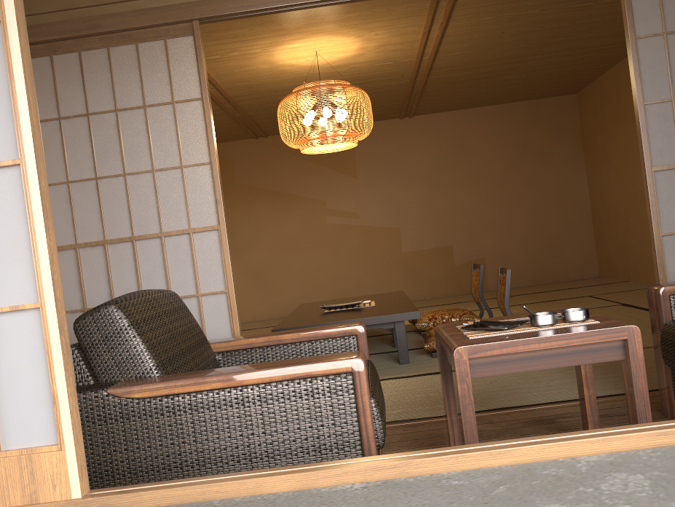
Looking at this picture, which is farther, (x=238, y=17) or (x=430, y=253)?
(x=430, y=253)

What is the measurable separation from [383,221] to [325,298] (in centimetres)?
131

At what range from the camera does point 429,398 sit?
334cm

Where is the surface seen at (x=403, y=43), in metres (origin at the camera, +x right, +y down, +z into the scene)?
(0.56, -1.79, 5.51)

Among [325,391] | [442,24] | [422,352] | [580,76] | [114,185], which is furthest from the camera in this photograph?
[580,76]

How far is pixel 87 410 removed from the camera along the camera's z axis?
179 cm

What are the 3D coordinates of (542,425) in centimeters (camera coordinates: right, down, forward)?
(84, 71, 264)

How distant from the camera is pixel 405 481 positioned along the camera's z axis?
1213 mm

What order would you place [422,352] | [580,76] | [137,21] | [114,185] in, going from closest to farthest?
1. [137,21]
2. [114,185]
3. [422,352]
4. [580,76]

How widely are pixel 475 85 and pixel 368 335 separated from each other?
10.9ft

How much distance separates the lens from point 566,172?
8.71 metres

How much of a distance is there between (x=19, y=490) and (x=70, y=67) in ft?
9.70

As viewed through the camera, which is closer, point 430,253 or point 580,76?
point 580,76

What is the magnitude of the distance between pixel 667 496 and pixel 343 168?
8.01 meters

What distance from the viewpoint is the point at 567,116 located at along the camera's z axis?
28.5 ft

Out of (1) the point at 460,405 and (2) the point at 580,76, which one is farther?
(2) the point at 580,76

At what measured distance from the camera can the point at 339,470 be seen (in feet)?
4.09

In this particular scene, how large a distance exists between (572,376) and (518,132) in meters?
5.94

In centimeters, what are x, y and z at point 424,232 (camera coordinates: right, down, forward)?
(118, -28, 880)

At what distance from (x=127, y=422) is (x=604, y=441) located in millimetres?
1227

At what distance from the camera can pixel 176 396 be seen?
5.84ft

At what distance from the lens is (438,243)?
880 cm

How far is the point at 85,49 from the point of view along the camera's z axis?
2.97 m
